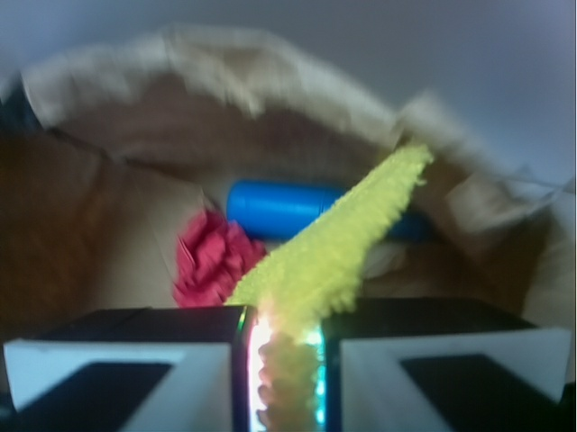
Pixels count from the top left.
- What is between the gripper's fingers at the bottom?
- A fuzzy yellow-green cloth-like item
- what is distance of the point at x=277, y=195 to the camera
I need it in centimetres. Reply in plain English.
- I'd say 16.9 cm.
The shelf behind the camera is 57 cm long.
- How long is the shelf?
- 57 cm
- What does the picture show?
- A gripper holds a fuzzy yellow-green cloth-like item above a brown paper-like container with a blue cylinder and a crumpled red item in it.
- depth from camera for the point at x=248, y=197
I need it in centimetres. Reply in plain English.
- Depth: 17.0 cm.
- What distance is the point at x=260, y=207 from the camera at in centimetres? Reply in plain English.
- 16.8 cm from the camera.
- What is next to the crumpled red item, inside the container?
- A blue cylinder
- Could you estimate how far the blue bottle @ x=270, y=208 is from the camera in centimetres? Reply in plain English.
- About 16.7 cm.
